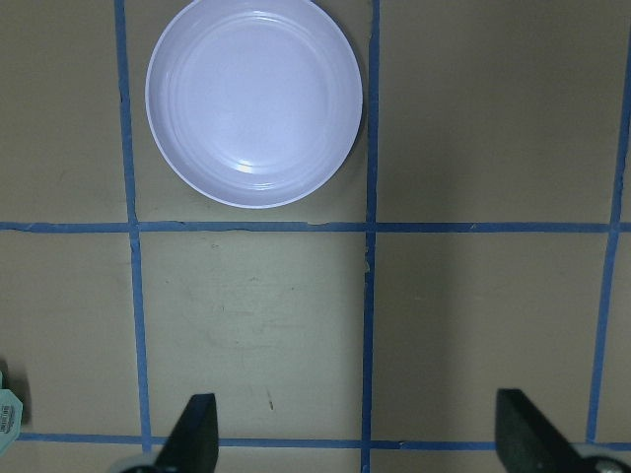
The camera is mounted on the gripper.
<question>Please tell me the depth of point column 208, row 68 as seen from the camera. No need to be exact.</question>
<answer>44 centimetres</answer>
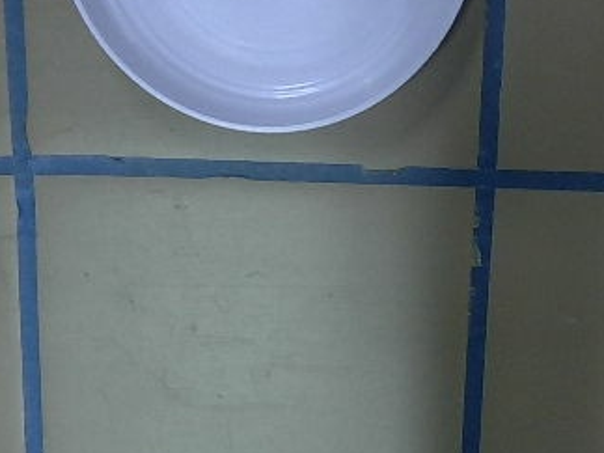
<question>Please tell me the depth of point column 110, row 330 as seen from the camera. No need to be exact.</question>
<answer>48 centimetres</answer>
